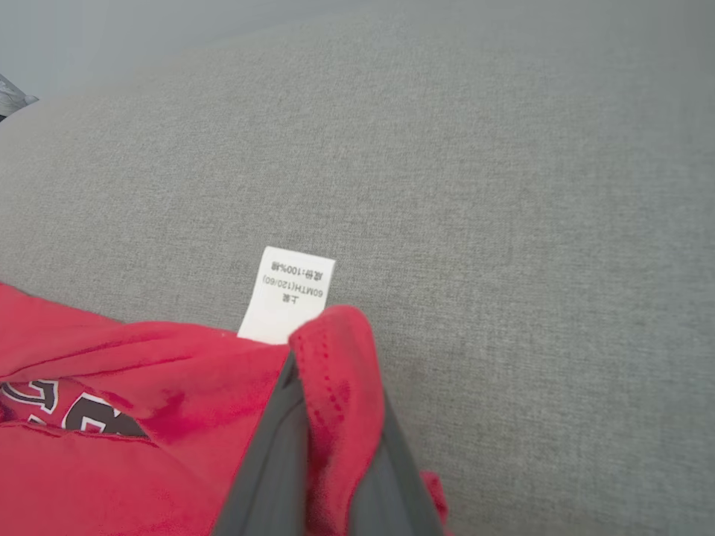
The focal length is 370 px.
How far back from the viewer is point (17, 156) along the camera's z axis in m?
0.377

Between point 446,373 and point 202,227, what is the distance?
6.20 inches

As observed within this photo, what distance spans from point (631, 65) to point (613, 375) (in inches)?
5.82

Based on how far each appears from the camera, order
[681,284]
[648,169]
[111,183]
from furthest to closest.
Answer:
[111,183]
[648,169]
[681,284]

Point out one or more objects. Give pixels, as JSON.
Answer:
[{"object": "white care label", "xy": [287, 291]}]

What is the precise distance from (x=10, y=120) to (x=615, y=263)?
2.374ft

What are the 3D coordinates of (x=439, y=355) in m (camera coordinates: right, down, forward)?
(0.032, 0.034, 0.142)

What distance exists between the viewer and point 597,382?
12.6cm

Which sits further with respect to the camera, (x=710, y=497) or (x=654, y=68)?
(x=654, y=68)

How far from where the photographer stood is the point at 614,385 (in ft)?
0.408

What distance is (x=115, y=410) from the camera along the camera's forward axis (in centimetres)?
17.2

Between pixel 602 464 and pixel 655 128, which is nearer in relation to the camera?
pixel 602 464

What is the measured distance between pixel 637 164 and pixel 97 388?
26.5 cm

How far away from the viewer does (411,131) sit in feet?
0.656

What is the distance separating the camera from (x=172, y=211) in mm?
227

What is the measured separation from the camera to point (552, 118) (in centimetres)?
18.0

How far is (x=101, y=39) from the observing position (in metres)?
0.654

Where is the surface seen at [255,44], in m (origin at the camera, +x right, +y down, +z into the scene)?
(-0.086, -0.189, 0.318)
